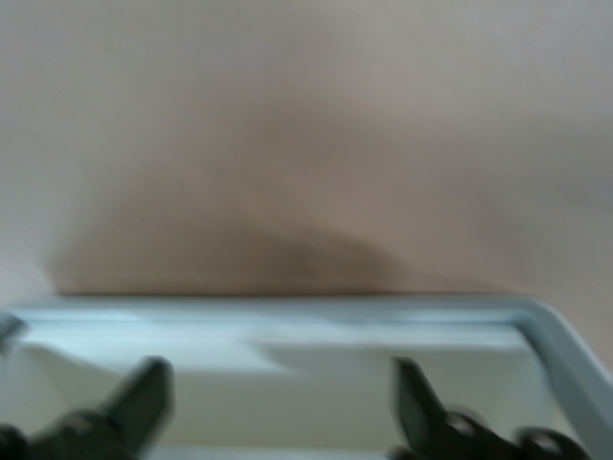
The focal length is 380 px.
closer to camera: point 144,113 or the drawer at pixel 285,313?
Point 144,113.
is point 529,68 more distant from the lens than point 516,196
No.
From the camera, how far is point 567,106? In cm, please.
14.1 centimeters.
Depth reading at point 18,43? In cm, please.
14.9 centimeters.
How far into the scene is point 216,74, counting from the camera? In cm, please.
14.8 centimeters.
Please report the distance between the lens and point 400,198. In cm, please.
16.6 centimeters.
